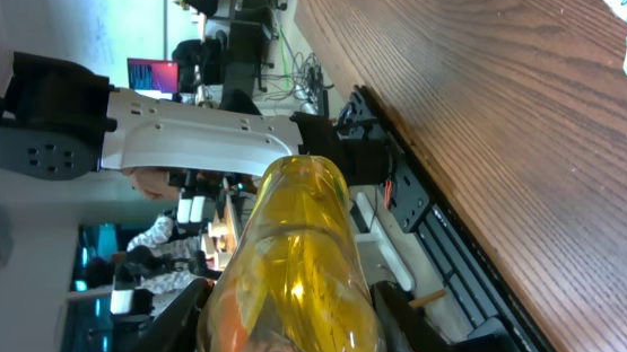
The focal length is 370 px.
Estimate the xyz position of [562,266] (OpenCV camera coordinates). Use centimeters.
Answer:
(20.9, 7.6, 31.3)

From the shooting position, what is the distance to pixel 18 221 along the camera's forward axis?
12.894 feet

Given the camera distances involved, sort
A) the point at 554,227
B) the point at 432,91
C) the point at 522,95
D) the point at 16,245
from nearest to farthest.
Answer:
1. the point at 554,227
2. the point at 522,95
3. the point at 432,91
4. the point at 16,245

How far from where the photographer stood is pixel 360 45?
0.631 metres

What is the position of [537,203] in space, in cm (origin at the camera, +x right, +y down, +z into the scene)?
(20.1, 2.5, 33.3)

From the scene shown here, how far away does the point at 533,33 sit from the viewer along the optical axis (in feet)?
1.100

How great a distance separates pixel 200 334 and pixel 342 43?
68.4 centimetres

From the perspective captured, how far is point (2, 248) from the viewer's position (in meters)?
3.753

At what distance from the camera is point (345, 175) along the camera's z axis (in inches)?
18.06

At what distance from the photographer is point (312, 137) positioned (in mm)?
427

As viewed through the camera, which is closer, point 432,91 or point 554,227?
point 554,227

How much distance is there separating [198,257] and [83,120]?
94.6 centimetres

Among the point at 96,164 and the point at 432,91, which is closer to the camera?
the point at 96,164

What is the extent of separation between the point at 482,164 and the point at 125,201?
15.064 ft

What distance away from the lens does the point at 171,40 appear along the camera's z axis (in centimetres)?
368.2

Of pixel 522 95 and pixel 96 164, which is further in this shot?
pixel 522 95

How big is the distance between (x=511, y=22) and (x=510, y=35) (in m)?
0.013

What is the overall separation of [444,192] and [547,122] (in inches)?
5.68

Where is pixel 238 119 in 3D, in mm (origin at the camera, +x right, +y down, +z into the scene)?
(-80, -61, 390)

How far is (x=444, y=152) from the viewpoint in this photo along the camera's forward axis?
1.452 feet

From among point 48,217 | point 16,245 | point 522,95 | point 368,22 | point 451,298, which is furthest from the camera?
point 48,217

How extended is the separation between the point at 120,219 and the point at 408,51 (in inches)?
181.67

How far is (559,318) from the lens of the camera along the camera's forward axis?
0.314m
